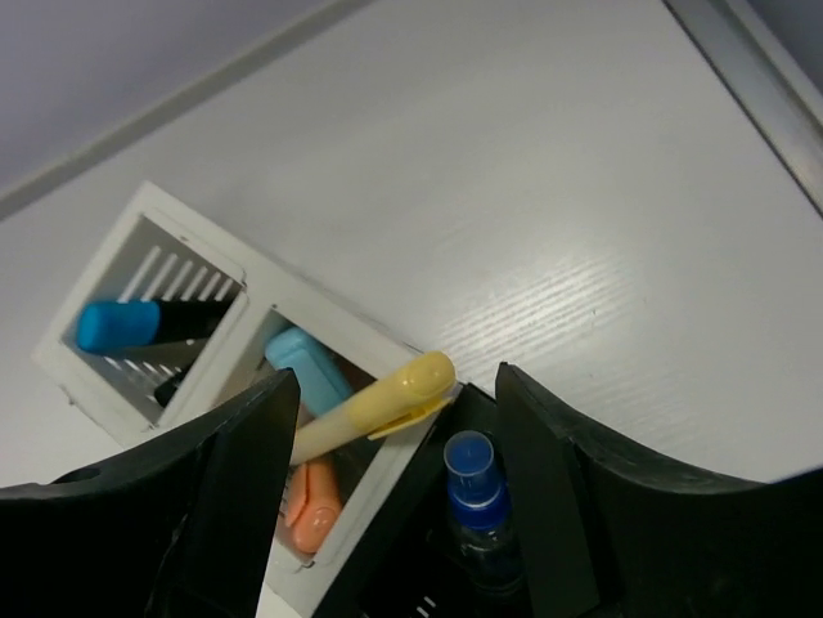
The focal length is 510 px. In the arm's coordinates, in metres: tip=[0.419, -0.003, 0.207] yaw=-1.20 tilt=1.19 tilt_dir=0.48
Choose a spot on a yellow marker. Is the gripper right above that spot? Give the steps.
Yellow marker: at (416, 392)
Spot straight below the gripper: (417, 389)
Gap right in the image: about -0.001 m
Gap up in the image: about -0.001 m
Image right, in the arm's axes = (cos(yaw), sin(yaw)) = (cos(-1.20), sin(-1.20)) = (0.362, -0.932)
Image up, in the arm's axes = (-sin(yaw), cos(yaw)) = (0.932, 0.362)
Move = gap right * image right + gap up * image up = -0.001 * (0.362, -0.932) + (-0.001) * (0.932, 0.362) = (-0.001, 0.001) m
New position = tip + move = (0.419, -0.003) + (-0.001, 0.001) = (0.418, -0.002) m
Distance to move = sqrt((-0.001)^2 + 0.001^2) = 0.001 m
Lined up (within 0.02 m)? 0.001 < 0.02, so yes
